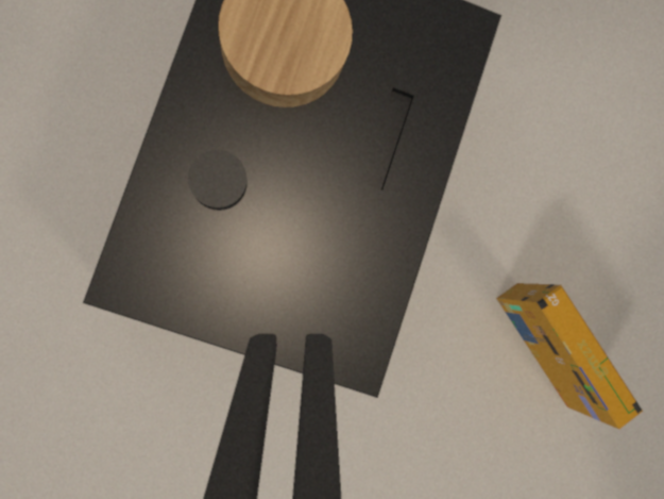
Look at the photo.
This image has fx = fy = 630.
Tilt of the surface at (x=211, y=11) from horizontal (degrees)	0
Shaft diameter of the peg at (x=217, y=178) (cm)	1.7
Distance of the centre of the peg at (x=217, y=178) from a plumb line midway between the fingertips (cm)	4.4
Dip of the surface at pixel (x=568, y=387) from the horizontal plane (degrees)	90
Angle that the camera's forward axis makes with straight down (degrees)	7
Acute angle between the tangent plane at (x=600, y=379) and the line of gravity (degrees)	90
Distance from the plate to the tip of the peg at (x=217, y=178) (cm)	0.9
